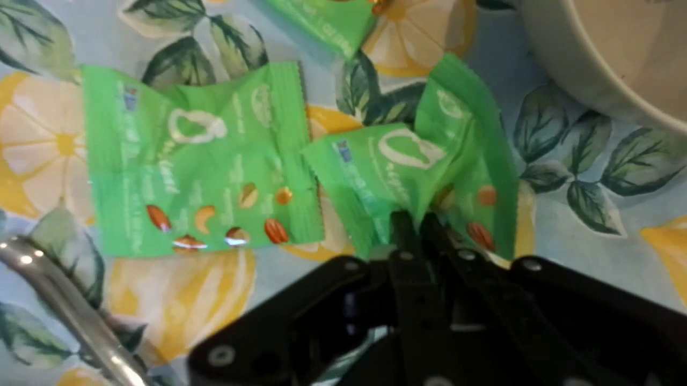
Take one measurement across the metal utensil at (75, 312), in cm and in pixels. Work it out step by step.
Actual size ≈ 1.4 cm
Edge pixels: (64, 323), (86, 302)
Size in pixels = √((86 − 64)² + (323 − 302)²) = 30 px
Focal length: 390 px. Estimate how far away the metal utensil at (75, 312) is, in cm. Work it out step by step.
Distance = focal length × actual size / size in pixels = 390 × 1.4 / 30 = 18.2 cm
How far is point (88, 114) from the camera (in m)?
0.163
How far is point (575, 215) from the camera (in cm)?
19.8
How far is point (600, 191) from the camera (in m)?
0.198
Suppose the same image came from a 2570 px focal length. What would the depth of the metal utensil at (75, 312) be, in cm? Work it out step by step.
Distance = focal length × actual size / size in pixels = 2570 × 1.4 / 30 = 119.9 cm
